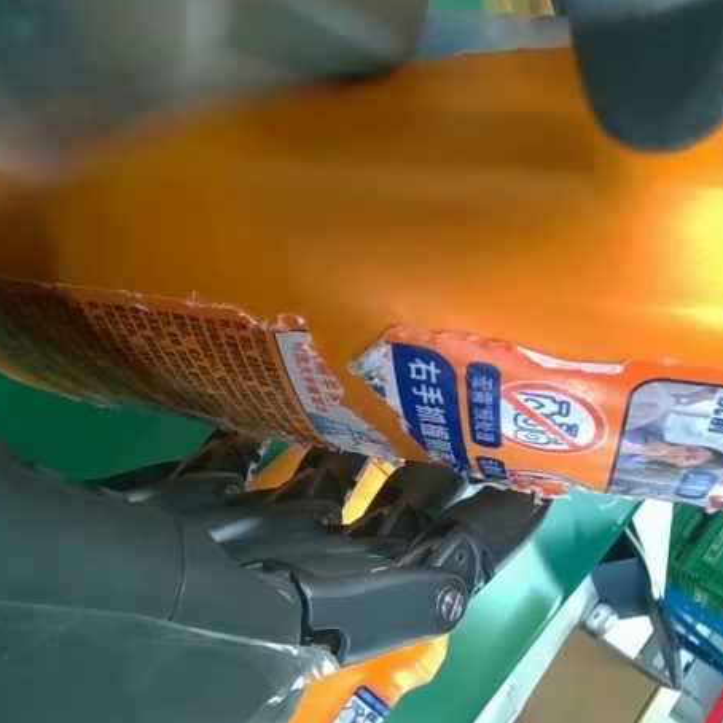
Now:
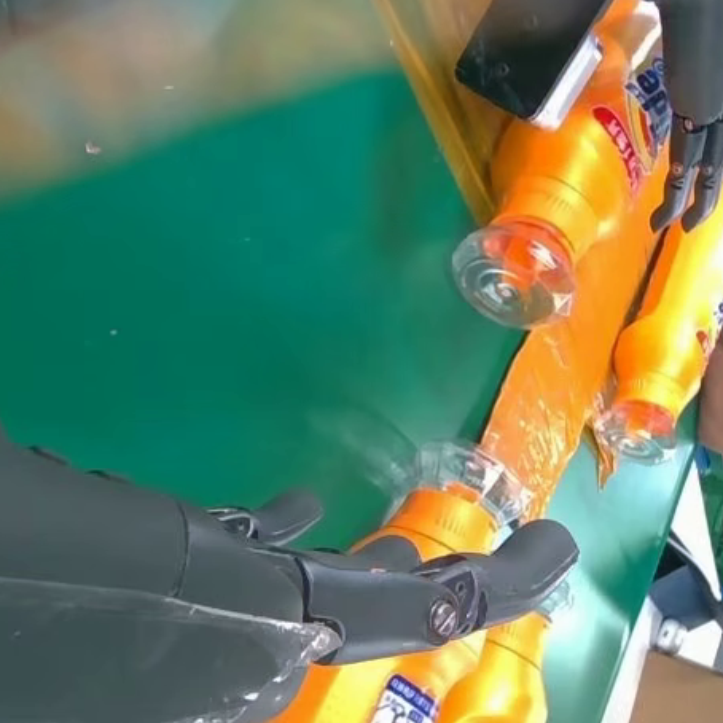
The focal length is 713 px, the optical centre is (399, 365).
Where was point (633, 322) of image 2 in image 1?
hidden
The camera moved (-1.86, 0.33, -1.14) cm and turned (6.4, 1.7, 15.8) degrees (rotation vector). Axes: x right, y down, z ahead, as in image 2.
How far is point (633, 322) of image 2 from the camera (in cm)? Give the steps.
In image 1: hidden, so can't triangulate
Depth ≈ 62.8 cm
